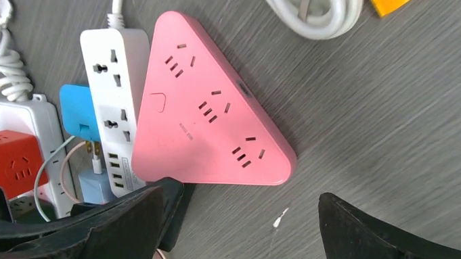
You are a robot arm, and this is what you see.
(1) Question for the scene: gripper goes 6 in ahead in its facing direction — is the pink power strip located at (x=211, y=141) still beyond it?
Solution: no
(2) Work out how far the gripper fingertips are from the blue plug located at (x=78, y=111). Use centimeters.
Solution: approximately 24 cm
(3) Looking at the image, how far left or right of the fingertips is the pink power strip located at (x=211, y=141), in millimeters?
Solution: left by 23 mm
